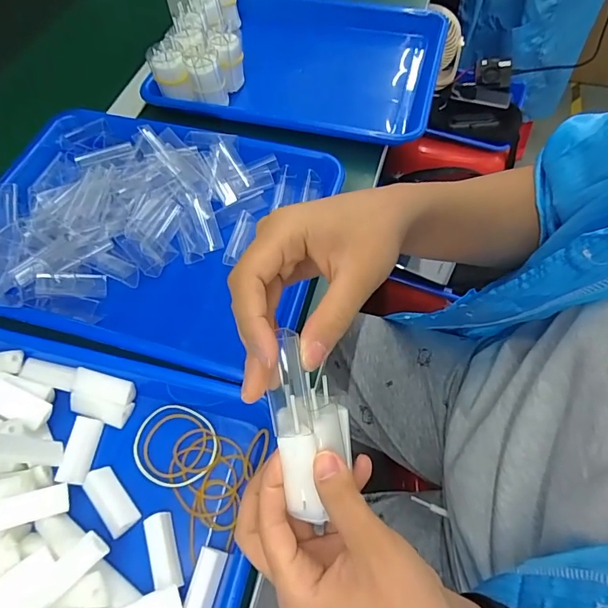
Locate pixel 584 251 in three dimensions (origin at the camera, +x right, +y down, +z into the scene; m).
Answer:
(0.162, -0.031, 0.253)

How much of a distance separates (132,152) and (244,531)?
36.3cm

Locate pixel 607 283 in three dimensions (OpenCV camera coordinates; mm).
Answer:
(172, -12, 249)

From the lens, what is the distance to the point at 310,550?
0.841 ft

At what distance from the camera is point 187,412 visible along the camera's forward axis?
0.35 m

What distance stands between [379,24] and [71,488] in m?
0.63

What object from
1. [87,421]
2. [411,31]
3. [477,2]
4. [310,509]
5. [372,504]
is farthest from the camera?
[477,2]

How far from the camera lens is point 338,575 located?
0.740ft

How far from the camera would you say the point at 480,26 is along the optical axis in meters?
1.06

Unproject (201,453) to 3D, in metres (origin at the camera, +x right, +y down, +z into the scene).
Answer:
(-0.076, 0.110, 0.333)

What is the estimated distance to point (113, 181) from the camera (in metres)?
0.43

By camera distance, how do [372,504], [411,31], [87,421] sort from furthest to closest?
[411,31] > [372,504] > [87,421]

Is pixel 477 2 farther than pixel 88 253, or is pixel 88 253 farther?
pixel 477 2

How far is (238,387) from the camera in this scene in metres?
0.34

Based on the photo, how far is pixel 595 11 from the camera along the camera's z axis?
3.213 ft

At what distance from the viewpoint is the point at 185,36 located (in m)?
0.49

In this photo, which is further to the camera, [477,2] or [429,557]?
[477,2]

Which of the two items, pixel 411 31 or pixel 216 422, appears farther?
pixel 411 31

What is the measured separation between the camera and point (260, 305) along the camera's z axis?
20.8 cm

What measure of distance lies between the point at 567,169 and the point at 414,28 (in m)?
0.37

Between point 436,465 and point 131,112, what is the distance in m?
0.57

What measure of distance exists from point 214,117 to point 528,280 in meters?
0.40

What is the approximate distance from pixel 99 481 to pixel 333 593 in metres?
0.19
